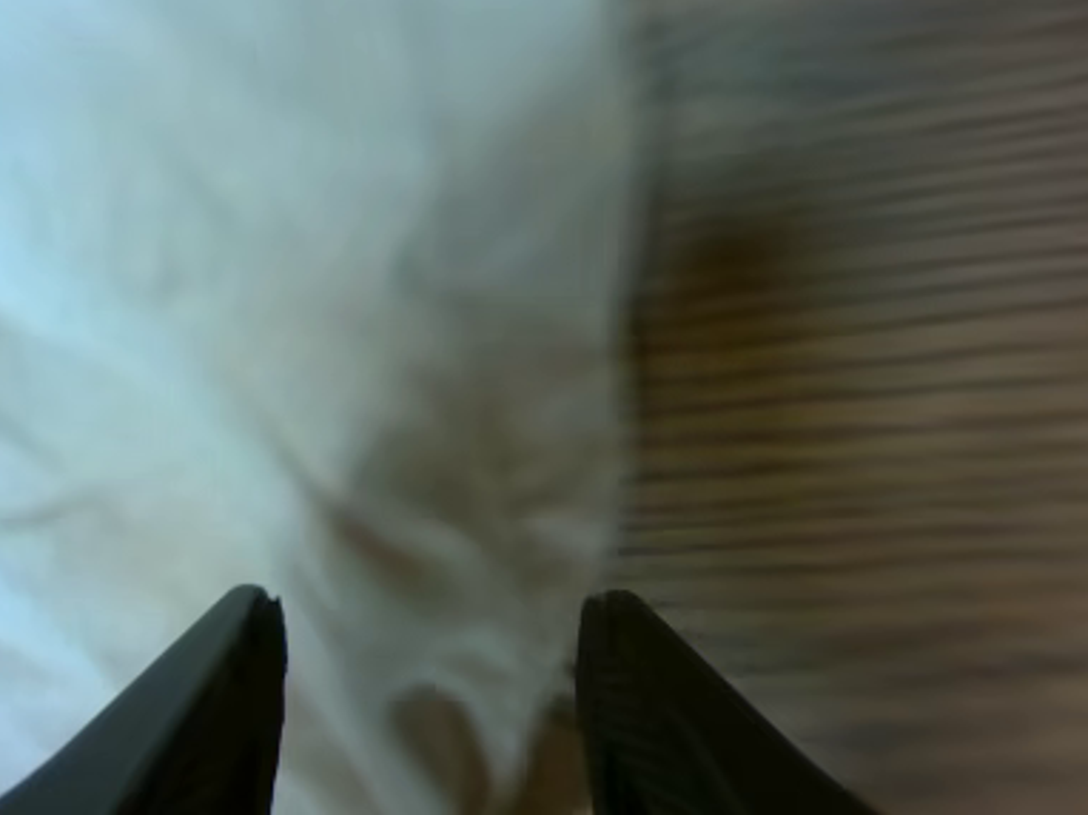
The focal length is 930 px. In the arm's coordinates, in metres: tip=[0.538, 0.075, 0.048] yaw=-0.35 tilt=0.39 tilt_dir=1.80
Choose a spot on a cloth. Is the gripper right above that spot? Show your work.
Cloth: pixel (78, 129)
Spot straight below the gripper: (504, 480)
Offset right in the picture: about -0.076 m
Offset up in the picture: about 0.056 m
Picture right, in the arm's axes = (cos(yaw), sin(yaw)) = (cos(-0.35), sin(-0.35)) = (0.939, -0.343)
Picture up, in the arm's axes = (-sin(yaw), cos(yaw)) = (0.343, 0.939)
Move = offset right * picture right + offset up * picture up = -0.076 * (0.939, -0.343) + 0.056 * (0.343, 0.939) = (-0.052, 0.079) m
Goal = tip + move = (0.538, 0.075) + (-0.052, 0.079) = (0.486, 0.154) m
Distance to move = sqrt((-0.052)^2 + 0.079^2) = 0.095 m
Lined up (within 0.02 m)? 0.095 >= 0.02, so no
